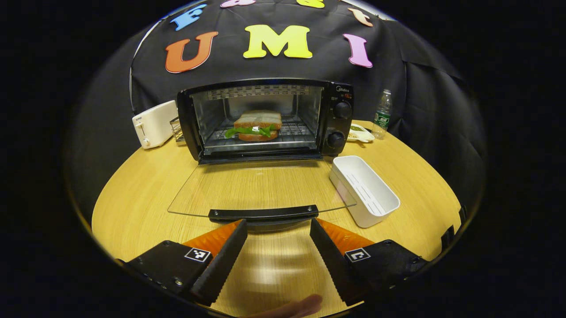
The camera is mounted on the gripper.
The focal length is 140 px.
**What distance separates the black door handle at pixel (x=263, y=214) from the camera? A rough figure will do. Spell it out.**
Fifteen centimetres.

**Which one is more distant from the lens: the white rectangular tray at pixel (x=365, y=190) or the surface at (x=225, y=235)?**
The white rectangular tray at pixel (x=365, y=190).

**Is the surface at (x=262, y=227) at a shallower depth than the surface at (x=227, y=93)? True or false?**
True.

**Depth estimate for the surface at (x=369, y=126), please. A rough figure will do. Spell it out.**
Fifty-one centimetres.

